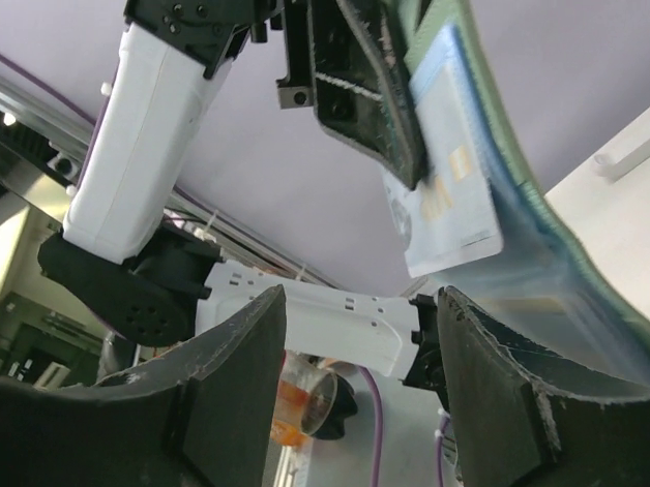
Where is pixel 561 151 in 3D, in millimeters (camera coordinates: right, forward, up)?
(334, 601, 130)

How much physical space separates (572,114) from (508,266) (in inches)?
21.68

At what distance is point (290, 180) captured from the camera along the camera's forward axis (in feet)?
2.29

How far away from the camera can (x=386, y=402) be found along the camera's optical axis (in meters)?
0.66

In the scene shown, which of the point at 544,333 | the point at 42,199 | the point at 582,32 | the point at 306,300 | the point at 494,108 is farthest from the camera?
the point at 42,199

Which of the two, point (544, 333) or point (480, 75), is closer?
point (480, 75)

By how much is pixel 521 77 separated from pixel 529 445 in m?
0.59

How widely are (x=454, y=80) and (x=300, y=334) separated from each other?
0.31 m

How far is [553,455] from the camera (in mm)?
56

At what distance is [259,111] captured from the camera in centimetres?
63.6

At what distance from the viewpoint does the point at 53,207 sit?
715 mm

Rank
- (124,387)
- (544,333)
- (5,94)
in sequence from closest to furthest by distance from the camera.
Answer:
(124,387) < (544,333) < (5,94)

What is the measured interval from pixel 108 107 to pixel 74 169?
1.453 ft

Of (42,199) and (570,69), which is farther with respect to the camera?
(42,199)

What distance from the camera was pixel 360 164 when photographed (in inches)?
26.04

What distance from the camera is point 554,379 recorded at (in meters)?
0.07

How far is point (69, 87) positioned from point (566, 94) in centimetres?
68.8

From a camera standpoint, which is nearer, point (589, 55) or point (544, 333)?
point (544, 333)

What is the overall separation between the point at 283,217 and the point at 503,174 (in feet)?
2.11

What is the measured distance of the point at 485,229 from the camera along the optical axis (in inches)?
4.55

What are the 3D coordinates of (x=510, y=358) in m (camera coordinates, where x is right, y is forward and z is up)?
(0.036, 0.083, -0.022)

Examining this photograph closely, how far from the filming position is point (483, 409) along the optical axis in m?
0.09

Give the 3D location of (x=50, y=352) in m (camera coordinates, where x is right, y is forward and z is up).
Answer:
(-2.894, 4.996, -1.154)
